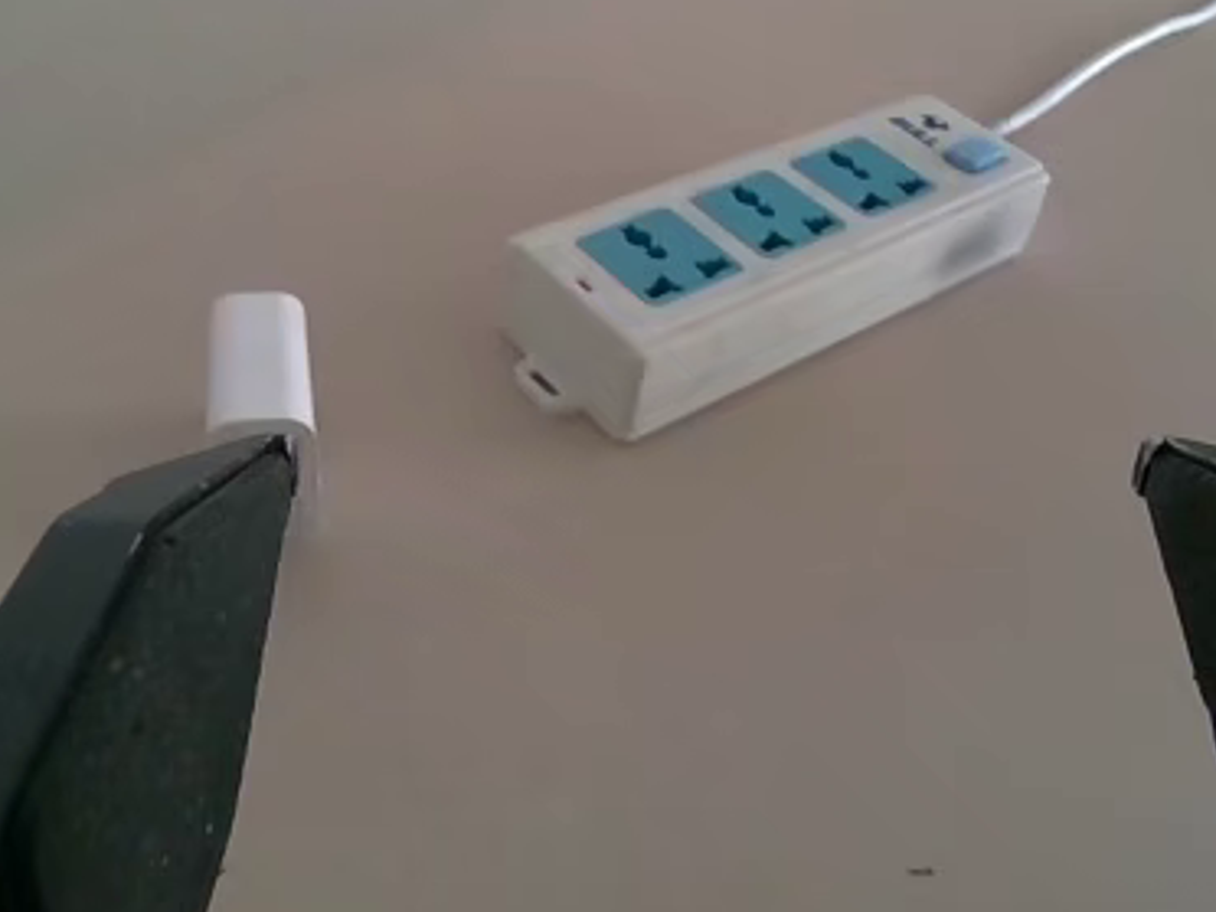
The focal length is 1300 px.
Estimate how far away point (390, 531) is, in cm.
31.4
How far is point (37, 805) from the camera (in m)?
0.061
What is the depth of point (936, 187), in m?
0.389
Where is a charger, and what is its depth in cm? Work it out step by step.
Pixel: (259, 361)
Opposite edges: (207, 398), (315, 398)
Span in the image = 315 − 207 = 108 px
True span ≈ 2.4 cm
Distance = focal length × true span / span in the image = 1300 × 2.4 / 108 = 28.9 cm
